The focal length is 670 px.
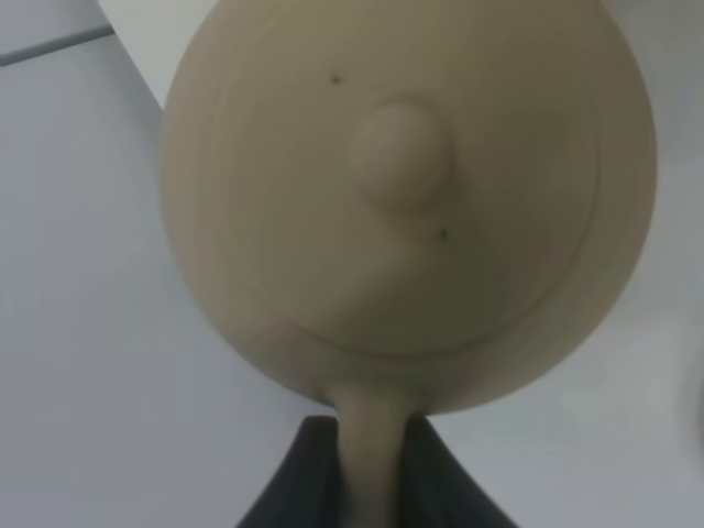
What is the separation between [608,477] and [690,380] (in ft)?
0.251

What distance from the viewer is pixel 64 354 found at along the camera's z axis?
0.289 meters

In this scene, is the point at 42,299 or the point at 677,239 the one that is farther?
the point at 42,299

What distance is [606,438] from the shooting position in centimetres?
27.8

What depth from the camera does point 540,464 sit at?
31.7cm

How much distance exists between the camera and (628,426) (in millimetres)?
265

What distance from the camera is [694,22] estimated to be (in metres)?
0.174

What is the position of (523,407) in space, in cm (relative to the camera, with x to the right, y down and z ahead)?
(7.8, 6.6, 30.3)

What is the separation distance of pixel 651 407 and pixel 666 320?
0.042m

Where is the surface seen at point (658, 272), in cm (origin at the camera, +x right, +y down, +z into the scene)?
(10.0, 0.4, 22.0)

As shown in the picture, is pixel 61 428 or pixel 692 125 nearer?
pixel 692 125

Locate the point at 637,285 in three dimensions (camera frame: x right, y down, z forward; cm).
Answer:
(9.7, 0.8, 22.7)

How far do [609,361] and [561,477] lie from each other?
0.085m

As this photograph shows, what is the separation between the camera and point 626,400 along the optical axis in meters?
0.259

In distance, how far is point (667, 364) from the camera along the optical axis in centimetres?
23.7

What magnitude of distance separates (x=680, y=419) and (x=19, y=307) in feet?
0.879

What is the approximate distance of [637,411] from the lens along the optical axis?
0.257 m

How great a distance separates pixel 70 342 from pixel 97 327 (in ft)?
0.043

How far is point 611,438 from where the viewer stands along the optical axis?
0.276 metres

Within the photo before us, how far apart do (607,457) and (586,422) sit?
0.018 meters
